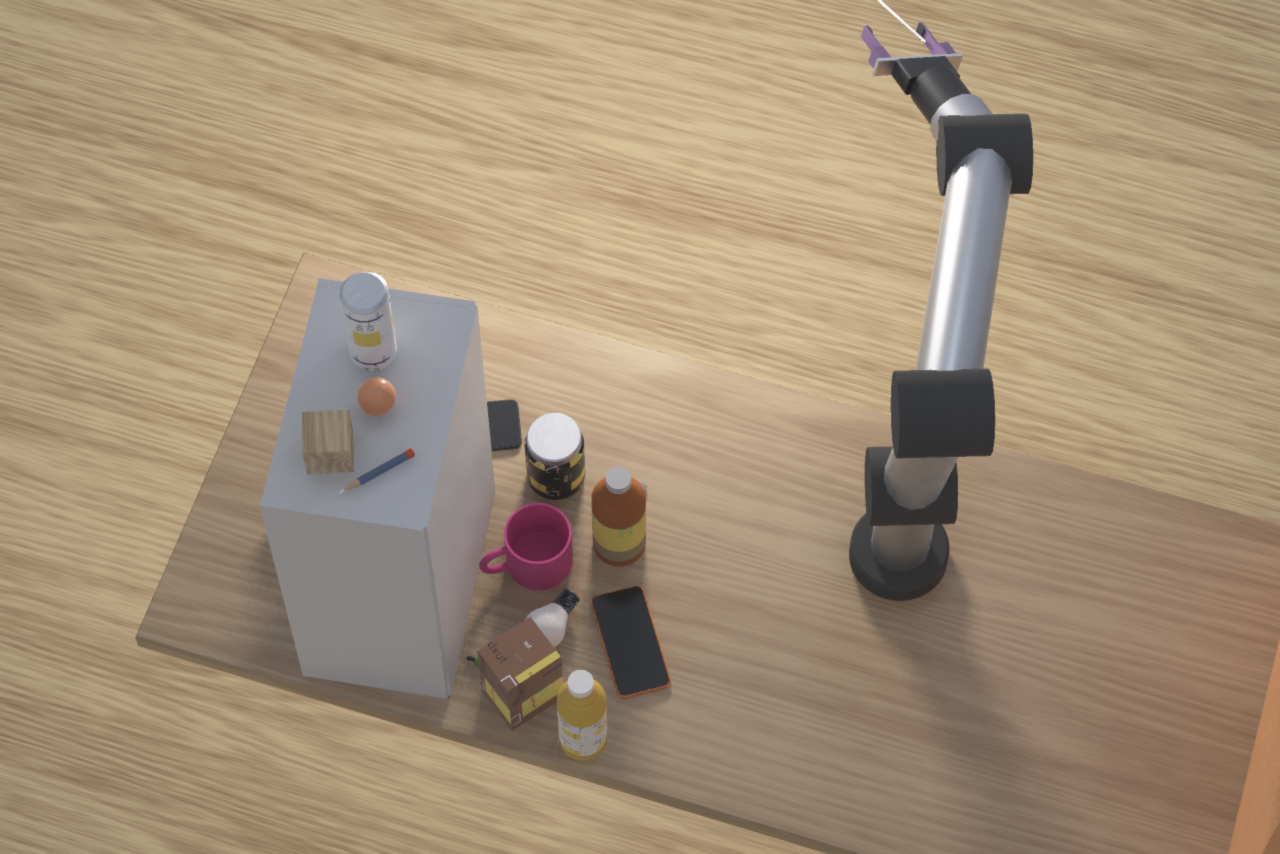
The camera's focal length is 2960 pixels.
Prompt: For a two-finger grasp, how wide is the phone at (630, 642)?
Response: Looks like 0.07 m.

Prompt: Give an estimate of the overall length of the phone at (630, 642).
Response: I'd put the phone at (630, 642) at 0.14 m.

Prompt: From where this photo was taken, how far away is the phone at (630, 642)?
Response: Roughly 3.64 m from the viewpoint.

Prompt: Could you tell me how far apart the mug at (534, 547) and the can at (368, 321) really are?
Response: The distance is about 0.60 m.

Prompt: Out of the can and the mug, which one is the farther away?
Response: The mug lies farther out.

